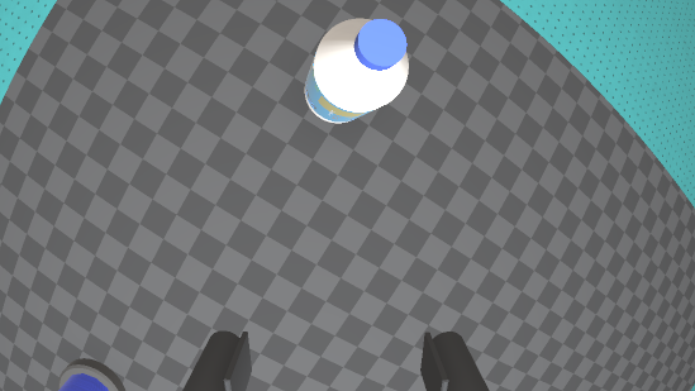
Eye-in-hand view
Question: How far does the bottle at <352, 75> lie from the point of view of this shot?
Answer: 0.259 m

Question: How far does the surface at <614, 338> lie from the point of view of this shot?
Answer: 0.521 m

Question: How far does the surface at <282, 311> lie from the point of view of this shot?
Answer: 0.428 m

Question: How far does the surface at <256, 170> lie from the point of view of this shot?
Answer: 0.408 m

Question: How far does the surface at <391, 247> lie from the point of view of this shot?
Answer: 0.441 m

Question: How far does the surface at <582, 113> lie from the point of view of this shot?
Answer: 0.468 m

